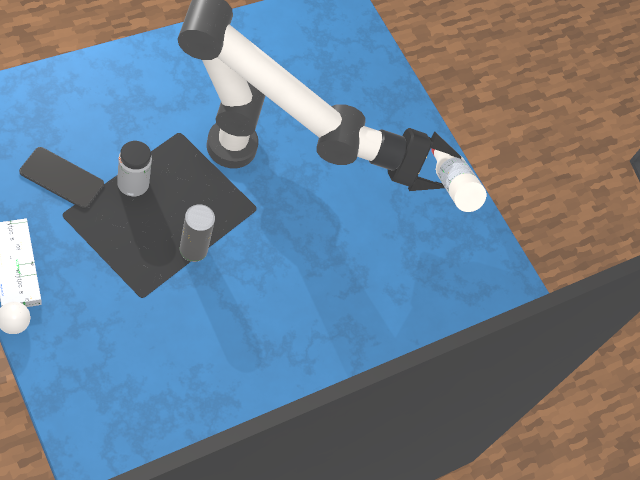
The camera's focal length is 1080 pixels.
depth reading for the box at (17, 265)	1.94 m.
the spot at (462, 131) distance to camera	3.23 m.
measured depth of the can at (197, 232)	1.93 m.
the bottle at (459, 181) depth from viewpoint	1.98 m.
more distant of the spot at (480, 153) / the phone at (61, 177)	The spot at (480, 153).
